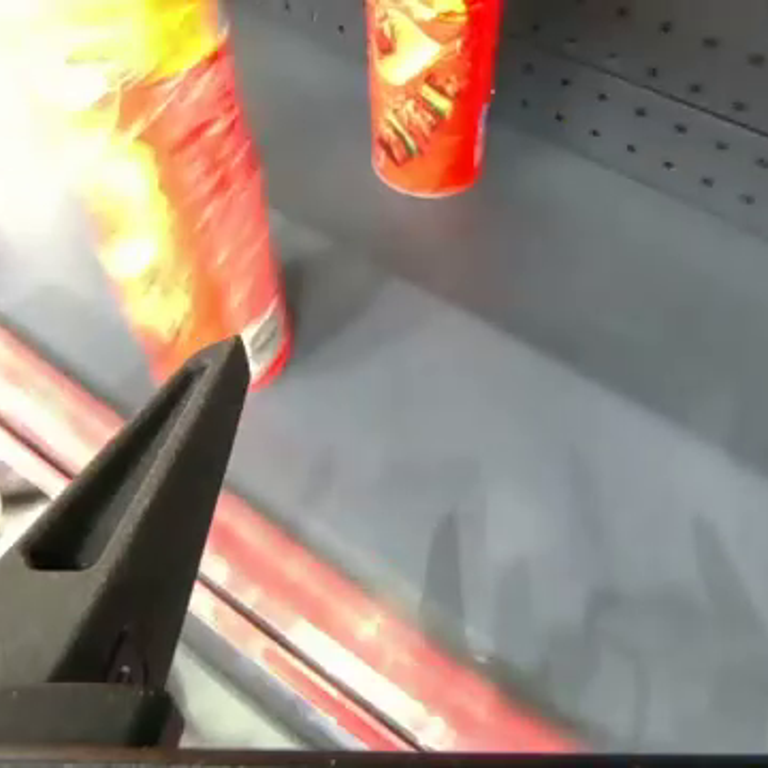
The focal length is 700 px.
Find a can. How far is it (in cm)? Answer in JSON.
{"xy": [434, 35], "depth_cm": 33.8}
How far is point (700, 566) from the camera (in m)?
0.309
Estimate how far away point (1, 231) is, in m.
0.403
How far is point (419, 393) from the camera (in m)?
0.354
